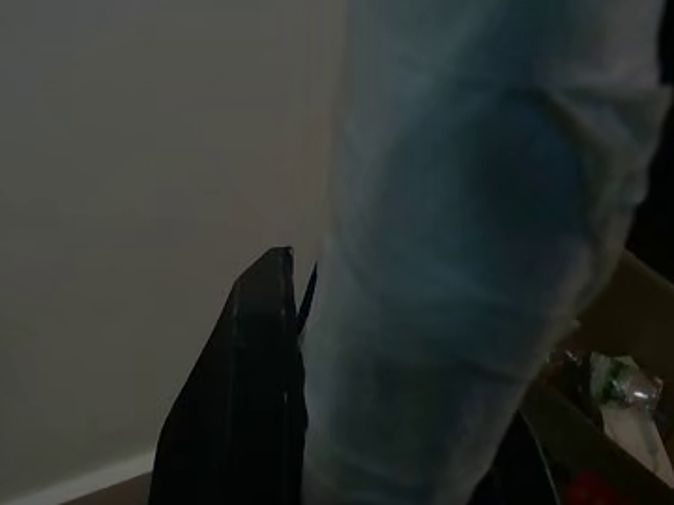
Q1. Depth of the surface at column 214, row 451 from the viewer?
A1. 68 mm.

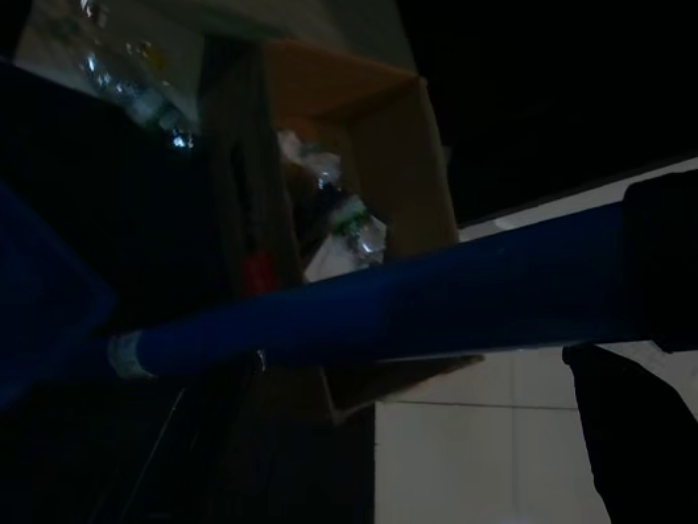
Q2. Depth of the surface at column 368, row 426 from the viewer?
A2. 750 mm.

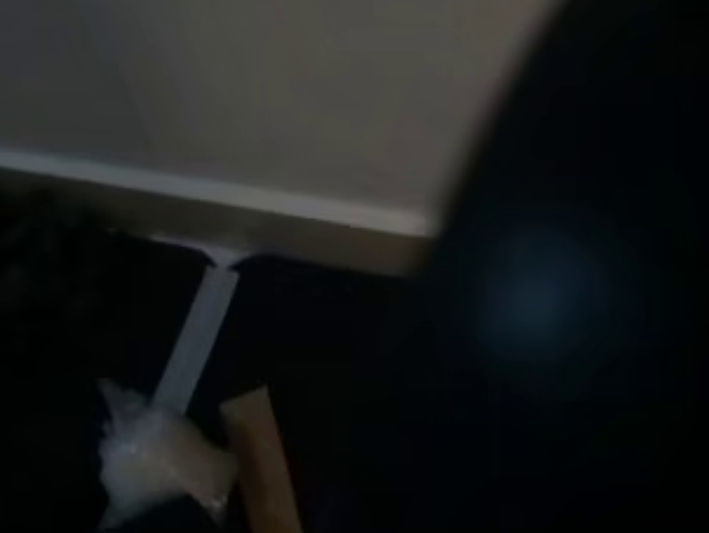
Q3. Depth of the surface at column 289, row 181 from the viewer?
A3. 686 mm.

